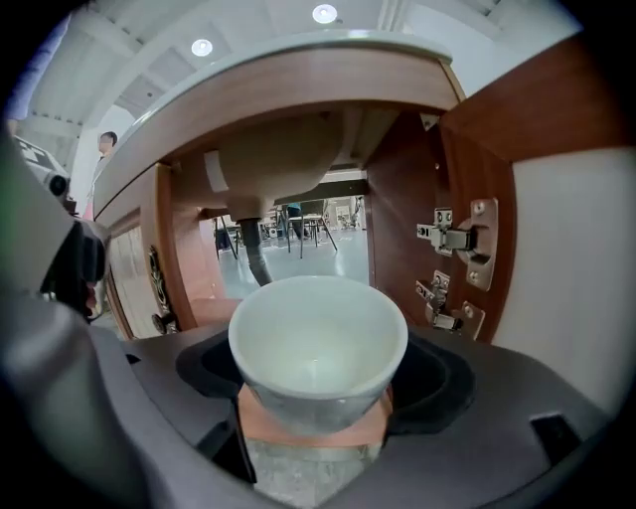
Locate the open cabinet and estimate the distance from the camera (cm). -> [436, 169], 12.4 cm
